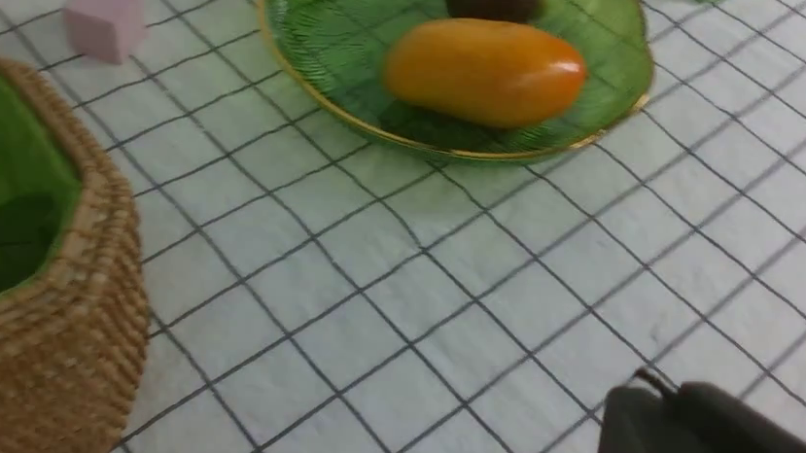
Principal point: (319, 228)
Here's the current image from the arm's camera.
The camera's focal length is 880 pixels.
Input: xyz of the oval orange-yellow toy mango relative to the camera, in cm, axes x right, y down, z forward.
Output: [9.6, -8.8, 50.0]
